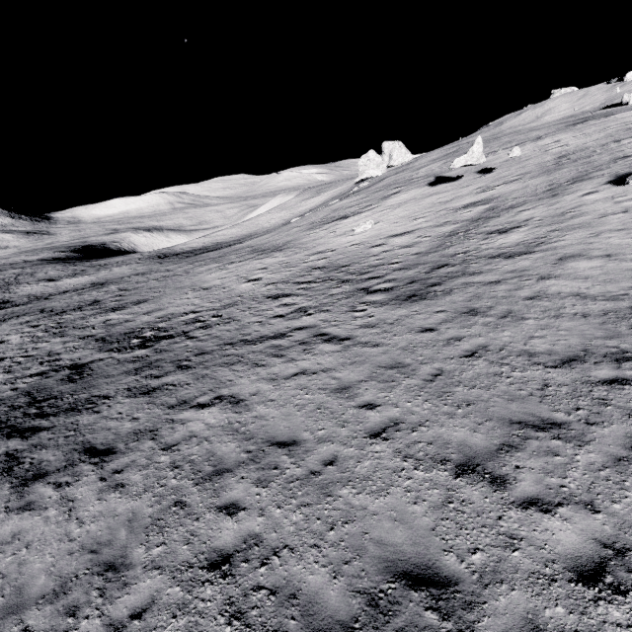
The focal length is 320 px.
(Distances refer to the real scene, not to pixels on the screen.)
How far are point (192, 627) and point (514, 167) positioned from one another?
36382 millimetres

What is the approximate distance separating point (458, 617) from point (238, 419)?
6781 millimetres

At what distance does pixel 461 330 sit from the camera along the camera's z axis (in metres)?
10.9

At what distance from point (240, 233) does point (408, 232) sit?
6274 cm

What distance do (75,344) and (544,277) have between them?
2568cm

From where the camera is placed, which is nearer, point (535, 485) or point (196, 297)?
point (535, 485)

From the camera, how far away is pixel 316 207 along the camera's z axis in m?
71.0

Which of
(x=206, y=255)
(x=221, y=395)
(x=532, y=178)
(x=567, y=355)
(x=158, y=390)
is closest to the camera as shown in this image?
(x=567, y=355)

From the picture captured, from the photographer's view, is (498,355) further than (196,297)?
No

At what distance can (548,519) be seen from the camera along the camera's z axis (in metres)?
5.15

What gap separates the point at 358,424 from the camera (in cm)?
815

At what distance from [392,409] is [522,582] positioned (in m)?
4.16

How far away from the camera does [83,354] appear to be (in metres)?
18.0

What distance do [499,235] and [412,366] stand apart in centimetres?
1222

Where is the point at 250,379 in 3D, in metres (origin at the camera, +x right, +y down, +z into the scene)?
(-2.38, 2.31, 11.45)

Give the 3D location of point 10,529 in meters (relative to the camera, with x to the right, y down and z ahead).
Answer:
(-7.22, 5.05, 7.46)

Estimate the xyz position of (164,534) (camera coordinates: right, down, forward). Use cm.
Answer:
(-312, 450, 650)

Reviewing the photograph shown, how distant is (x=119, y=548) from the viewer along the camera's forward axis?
21.1 feet

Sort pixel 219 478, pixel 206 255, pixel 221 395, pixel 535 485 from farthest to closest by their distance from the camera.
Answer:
pixel 206 255, pixel 221 395, pixel 219 478, pixel 535 485

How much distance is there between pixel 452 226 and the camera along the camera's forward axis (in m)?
21.4

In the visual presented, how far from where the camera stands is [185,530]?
21.2 ft

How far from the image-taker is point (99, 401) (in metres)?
12.4

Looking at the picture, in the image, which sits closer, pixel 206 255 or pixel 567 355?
pixel 567 355
